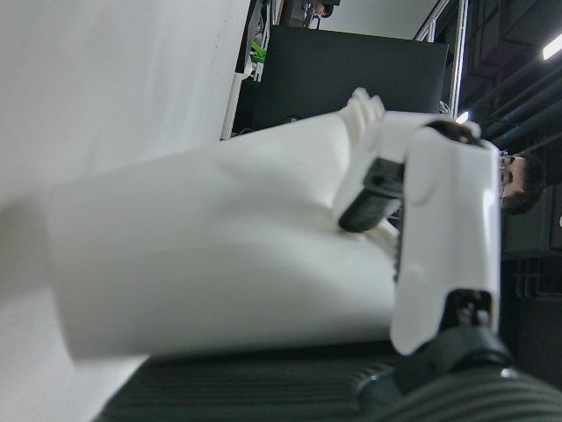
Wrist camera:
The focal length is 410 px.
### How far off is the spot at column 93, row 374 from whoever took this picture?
Approximately 214 mm.

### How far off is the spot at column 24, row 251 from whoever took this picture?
Approximately 132 mm.

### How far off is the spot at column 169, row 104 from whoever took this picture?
Approximately 264 mm.

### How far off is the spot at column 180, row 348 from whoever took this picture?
Approximately 122 mm.

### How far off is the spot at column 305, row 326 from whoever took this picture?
Approximately 120 mm.

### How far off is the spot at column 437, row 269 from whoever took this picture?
Approximately 79 mm.

